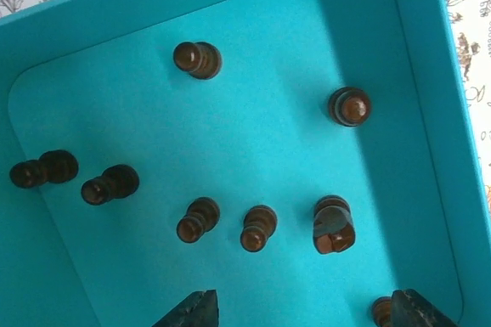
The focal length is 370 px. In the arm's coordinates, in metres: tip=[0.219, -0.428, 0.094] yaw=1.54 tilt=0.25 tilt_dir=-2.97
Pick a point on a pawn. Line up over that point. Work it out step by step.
Pawn: at (261, 218)
Where the gripper would land: (309, 243)
Error right in the image ≈ -0.023 m
Error up in the image ≈ 0.002 m
Image right, in the arm's axes = (cos(yaw), sin(yaw)) = (cos(1.54), sin(1.54)) = (0.031, 1.000)
Image up, in the arm's axes = (-sin(yaw), cos(yaw)) = (-1.000, 0.031)
Move = error right * image right + error up * image up = -0.023 * (0.031, 1.000) + 0.002 * (-1.000, 0.031) = (-0.003, -0.023) m
New position = tip + move = (0.219, -0.428) + (-0.003, -0.023) = (0.216, -0.451) m
Distance to move = sqrt((-0.003)^2 + (-0.023)^2) = 0.023 m
Lined up already (within 0.02 m)? 0.023 >= 0.02, so no
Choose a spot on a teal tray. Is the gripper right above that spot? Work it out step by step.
Teal tray: at (68, 271)
Where the gripper would land: (309, 243)
Error right in the image ≈ -0.121 m
Error up in the image ≈ -0.027 m
Image right, in the arm's axes = (cos(yaw), sin(yaw)) = (cos(1.54), sin(1.54)) = (0.031, 1.000)
Image up, in the arm's axes = (-sin(yaw), cos(yaw)) = (-1.000, 0.031)
Move = error right * image right + error up * image up = -0.121 * (0.031, 1.000) + (-0.027) * (-1.000, 0.031) = (0.023, -0.122) m
New position = tip + move = (0.219, -0.428) + (0.023, -0.122) = (0.242, -0.550) m
Distance to move = sqrt(0.023^2 + (-0.122)^2) = 0.124 m
Lined up (within 0.02 m)? 0.124 >= 0.02, so no
